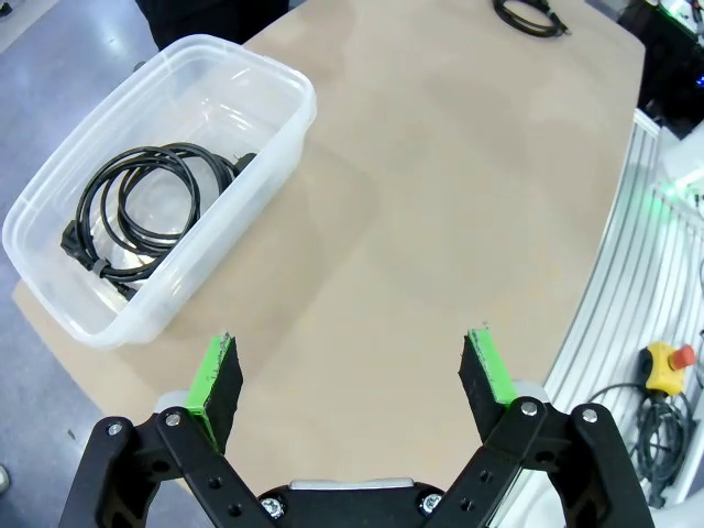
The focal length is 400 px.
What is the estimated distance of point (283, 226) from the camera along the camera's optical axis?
44.3 centimetres

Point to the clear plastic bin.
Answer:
(289,103)

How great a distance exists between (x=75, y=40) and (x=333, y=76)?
2408 mm

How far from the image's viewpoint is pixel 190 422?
0.093 m

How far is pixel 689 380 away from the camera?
1.836ft

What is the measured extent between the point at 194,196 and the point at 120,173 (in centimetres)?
10.7

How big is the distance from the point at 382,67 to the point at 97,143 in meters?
0.402

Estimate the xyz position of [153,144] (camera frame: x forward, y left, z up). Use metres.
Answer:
(0.444, 0.250, 0.159)

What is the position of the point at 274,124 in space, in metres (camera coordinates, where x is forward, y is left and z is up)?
(0.457, 0.093, 0.177)

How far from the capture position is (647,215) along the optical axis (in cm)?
66.8

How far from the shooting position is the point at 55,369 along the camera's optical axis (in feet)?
3.908

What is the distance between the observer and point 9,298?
4.117 feet

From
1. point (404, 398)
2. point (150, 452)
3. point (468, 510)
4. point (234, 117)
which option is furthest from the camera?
point (234, 117)

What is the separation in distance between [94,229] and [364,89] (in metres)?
0.400

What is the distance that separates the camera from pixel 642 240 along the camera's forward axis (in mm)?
647

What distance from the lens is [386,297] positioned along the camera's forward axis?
42.4 cm

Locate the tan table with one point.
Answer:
(440, 219)

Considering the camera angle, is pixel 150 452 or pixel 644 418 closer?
pixel 150 452

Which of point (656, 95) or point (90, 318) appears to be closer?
point (90, 318)

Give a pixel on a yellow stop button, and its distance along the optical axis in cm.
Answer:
(664, 369), 50.3 cm
